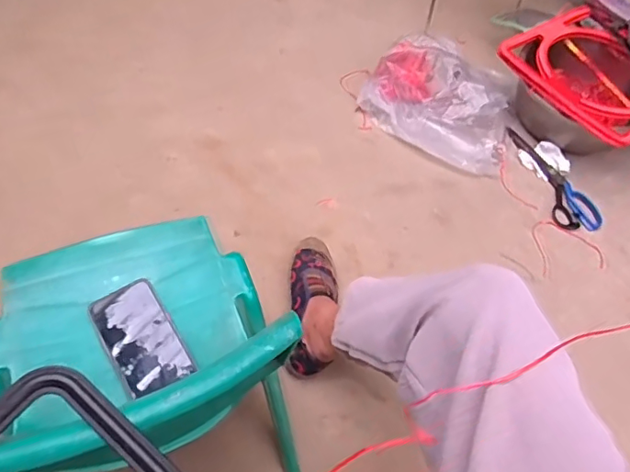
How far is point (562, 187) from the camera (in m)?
1.146
